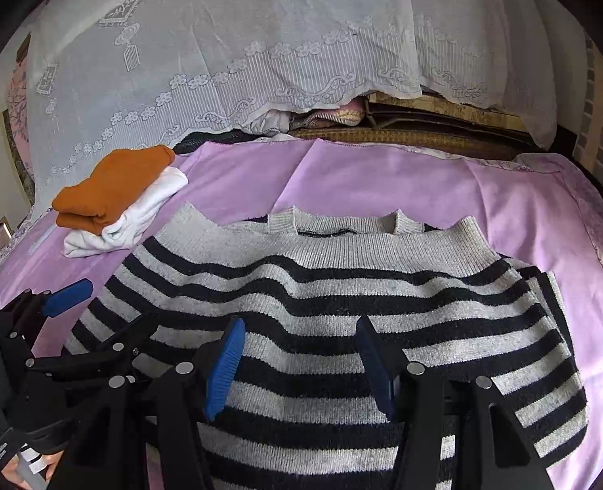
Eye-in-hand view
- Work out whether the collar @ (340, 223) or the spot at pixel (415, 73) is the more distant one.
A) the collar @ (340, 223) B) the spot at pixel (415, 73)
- B) the spot at pixel (415, 73)
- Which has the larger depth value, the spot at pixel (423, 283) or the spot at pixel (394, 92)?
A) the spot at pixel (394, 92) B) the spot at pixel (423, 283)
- A) the spot at pixel (394, 92)
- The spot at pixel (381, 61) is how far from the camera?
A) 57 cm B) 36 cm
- B) 36 cm
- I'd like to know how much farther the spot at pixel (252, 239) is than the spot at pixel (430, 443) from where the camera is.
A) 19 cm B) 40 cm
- A) 19 cm
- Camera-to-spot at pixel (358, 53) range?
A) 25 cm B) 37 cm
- B) 37 cm
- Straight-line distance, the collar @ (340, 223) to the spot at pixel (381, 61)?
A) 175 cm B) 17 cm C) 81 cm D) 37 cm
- D) 37 cm
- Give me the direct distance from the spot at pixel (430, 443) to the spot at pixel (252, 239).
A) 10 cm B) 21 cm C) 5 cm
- B) 21 cm
